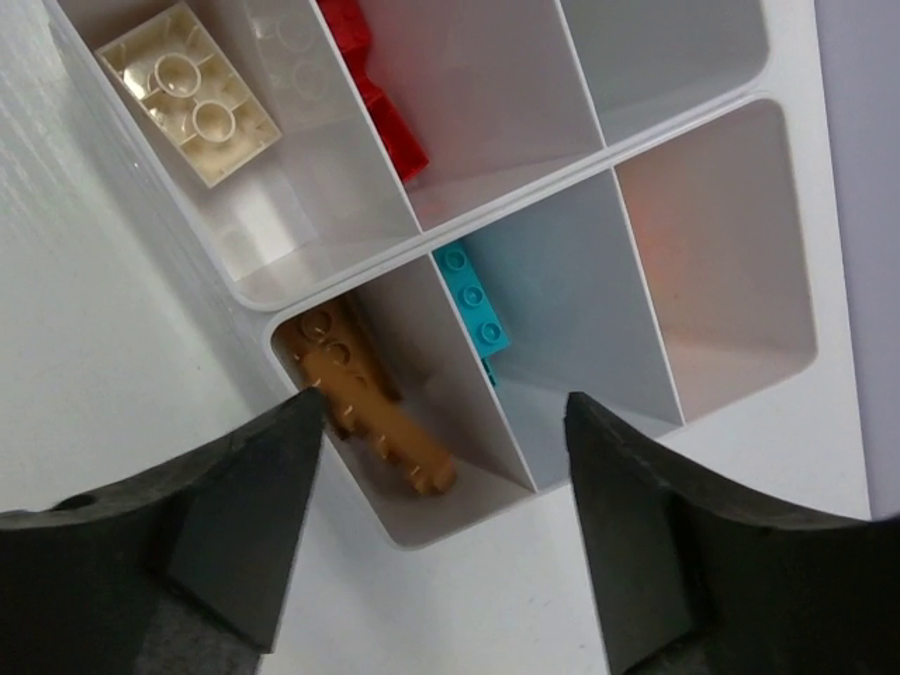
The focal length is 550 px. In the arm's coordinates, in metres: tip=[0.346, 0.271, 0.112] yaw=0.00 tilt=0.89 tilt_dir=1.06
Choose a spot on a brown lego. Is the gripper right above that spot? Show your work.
Brown lego: at (360, 411)
Going straight down, the gripper lands at: (345, 359)
Offset right in the picture ≈ -0.003 m
Offset up in the picture ≈ -0.015 m
Picture right, in the arm's axes = (cos(yaw), sin(yaw)) = (cos(0.00), sin(0.00)) = (1.000, 0.000)
Picture up, in the arm's axes = (-sin(yaw), cos(yaw)) = (0.000, 1.000)
Move = offset right × picture right + offset up × picture up = -0.003 × (1.000, 0.000) + (-0.015) × (0.000, 1.000) = (-0.003, -0.015) m
Target = tip + move = (0.346, 0.271) + (-0.003, -0.015) = (0.343, 0.256) m
Distance to move = √((-0.003)² + (-0.015)²) = 0.015 m
Lined up (within 0.02 m)? 0.015 < 0.02, so yes
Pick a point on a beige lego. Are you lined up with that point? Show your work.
Beige lego: at (166, 62)
Going straight down, the gripper lands at: (345, 359)
Offset right in the picture ≈ -0.057 m
Offset up in the picture ≈ 0.099 m
Picture right, in the arm's axes = (cos(yaw), sin(yaw)) = (cos(0.00), sin(0.00)) = (1.000, 0.000)
Picture up, in the arm's axes = (-sin(yaw), cos(yaw)) = (0.000, 1.000)
Move = offset right × picture right + offset up × picture up = -0.057 × (1.000, 0.000) + 0.099 × (0.000, 1.000) = (-0.057, 0.099) m
Target = tip + move = (0.346, 0.271) + (-0.057, 0.099) = (0.289, 0.370) m
Distance to move = √((-0.057)² + 0.099²) = 0.114 m
Lined up (within 0.02 m)? 0.114 ≥ 0.02, so no
